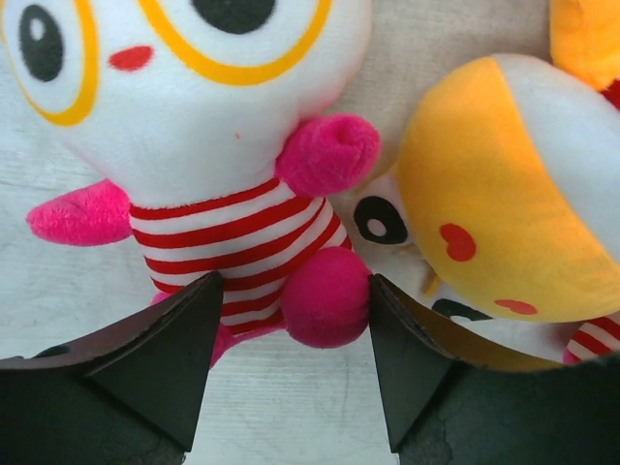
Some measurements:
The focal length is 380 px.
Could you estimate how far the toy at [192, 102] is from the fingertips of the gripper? about 7.7 cm
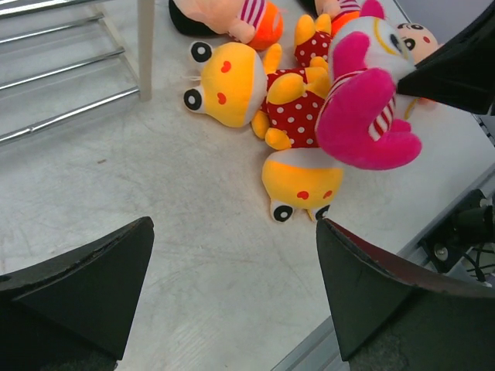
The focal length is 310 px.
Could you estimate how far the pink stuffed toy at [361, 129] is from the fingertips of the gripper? about 17.4 cm
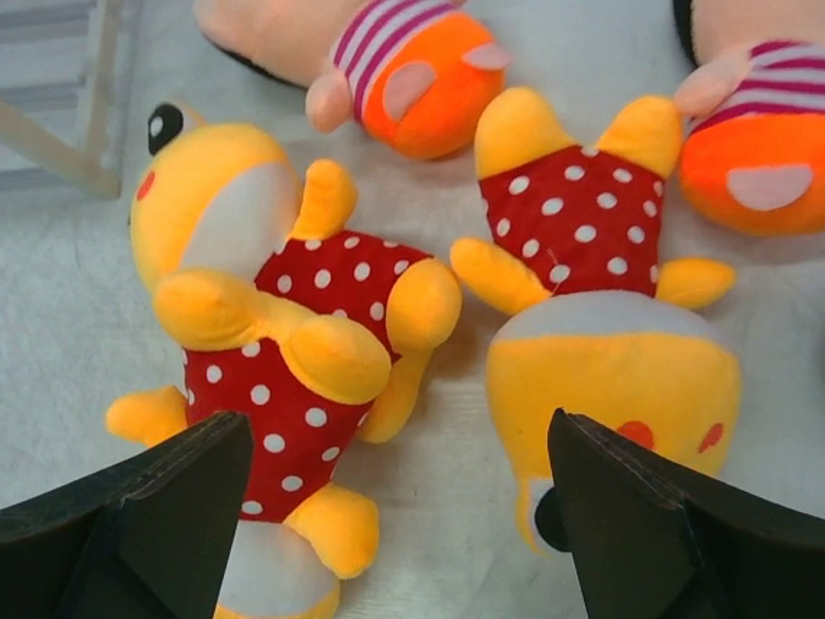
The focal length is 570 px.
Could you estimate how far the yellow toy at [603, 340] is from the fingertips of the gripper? about 10.2 cm
